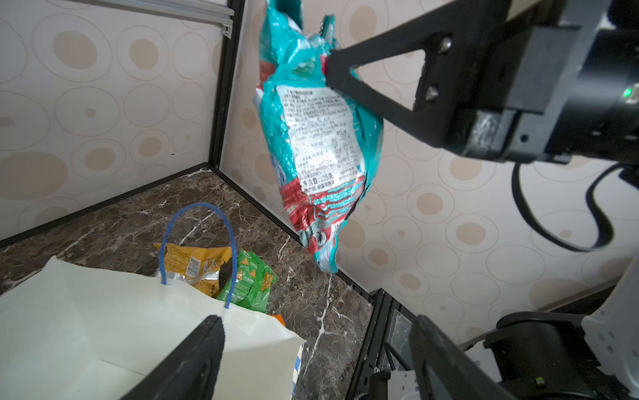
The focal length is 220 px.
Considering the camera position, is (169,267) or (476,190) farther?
(476,190)

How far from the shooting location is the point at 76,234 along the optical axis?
1.602ft

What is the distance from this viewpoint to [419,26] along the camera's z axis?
0.380 feet

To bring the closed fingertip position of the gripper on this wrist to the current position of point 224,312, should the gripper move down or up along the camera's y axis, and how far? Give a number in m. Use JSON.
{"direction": "down", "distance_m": 0.075}

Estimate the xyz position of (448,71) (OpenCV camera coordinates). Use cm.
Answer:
(6.6, -6.1, 11.3)

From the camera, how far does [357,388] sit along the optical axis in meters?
0.50

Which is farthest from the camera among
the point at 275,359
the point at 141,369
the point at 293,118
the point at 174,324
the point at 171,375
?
the point at 141,369

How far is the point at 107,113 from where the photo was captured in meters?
0.49

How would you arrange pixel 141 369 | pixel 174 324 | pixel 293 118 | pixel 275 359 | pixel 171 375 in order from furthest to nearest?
pixel 141 369
pixel 174 324
pixel 275 359
pixel 293 118
pixel 171 375

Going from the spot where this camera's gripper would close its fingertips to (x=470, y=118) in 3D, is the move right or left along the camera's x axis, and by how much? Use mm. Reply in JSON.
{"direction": "right", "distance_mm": 70}

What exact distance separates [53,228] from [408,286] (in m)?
0.89

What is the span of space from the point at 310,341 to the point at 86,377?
0.39m

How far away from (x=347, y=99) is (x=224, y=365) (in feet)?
1.08

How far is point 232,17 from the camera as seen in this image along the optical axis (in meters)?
0.56

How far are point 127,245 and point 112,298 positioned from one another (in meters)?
0.31

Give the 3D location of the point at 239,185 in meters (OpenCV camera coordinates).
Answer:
(-0.299, -0.054, 0.856)

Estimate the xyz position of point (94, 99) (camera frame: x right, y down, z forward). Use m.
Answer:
(-0.452, -0.191, 0.451)

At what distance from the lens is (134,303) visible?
275 millimetres

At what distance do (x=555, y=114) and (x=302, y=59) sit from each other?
11.1 cm

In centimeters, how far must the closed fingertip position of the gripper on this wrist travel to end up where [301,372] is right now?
48.9

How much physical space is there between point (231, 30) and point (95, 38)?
286mm

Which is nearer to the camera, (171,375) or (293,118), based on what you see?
(171,375)

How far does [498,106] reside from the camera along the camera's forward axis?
0.09 m

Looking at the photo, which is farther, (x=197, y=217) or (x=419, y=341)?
(x=197, y=217)

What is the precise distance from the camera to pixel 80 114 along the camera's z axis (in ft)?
1.47

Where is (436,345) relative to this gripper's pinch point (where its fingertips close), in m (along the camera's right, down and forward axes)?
(0.041, -0.006, -0.020)

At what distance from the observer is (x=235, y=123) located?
0.74 metres
